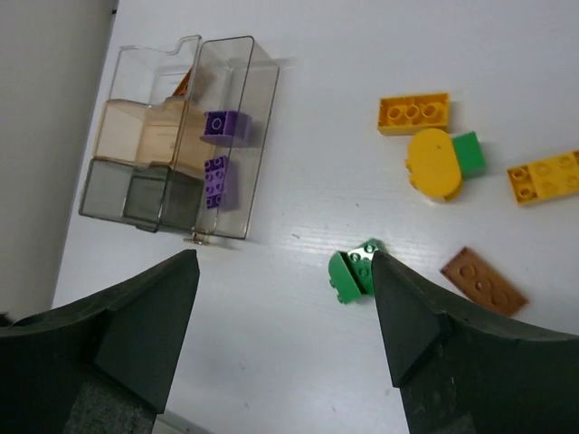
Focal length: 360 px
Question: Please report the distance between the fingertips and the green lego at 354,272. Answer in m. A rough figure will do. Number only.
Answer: 0.19

